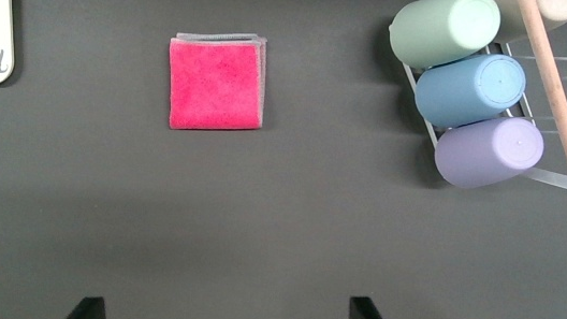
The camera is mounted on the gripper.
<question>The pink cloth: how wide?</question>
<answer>11.8 cm.</answer>
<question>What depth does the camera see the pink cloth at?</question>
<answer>53.1 cm.</answer>
